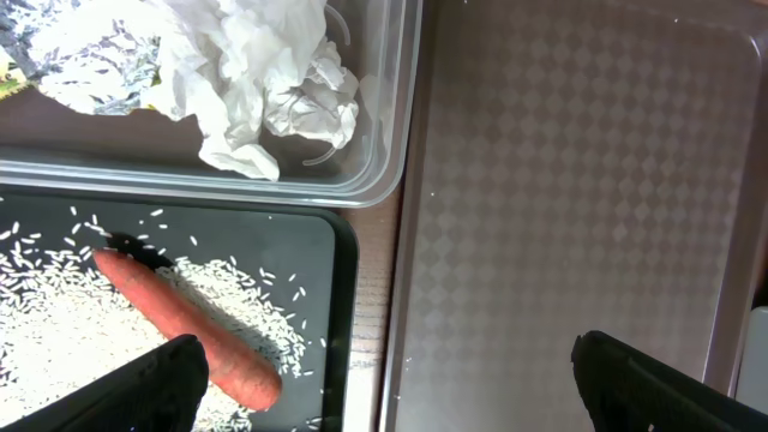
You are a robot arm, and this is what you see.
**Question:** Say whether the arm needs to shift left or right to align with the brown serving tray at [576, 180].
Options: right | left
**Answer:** right

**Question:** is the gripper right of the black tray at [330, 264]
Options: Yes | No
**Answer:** Yes

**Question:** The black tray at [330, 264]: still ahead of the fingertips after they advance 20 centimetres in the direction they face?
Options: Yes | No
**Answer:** No

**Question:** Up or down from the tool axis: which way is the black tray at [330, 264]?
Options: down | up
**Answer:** down

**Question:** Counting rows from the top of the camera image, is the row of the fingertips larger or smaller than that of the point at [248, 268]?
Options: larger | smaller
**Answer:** larger

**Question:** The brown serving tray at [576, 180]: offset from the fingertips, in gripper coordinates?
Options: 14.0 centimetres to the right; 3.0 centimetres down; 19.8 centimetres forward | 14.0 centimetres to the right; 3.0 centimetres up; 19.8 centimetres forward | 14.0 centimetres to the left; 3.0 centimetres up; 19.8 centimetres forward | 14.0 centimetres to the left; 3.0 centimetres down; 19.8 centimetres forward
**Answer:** 14.0 centimetres to the right; 3.0 centimetres down; 19.8 centimetres forward

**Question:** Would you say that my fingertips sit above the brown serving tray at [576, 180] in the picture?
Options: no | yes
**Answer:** no

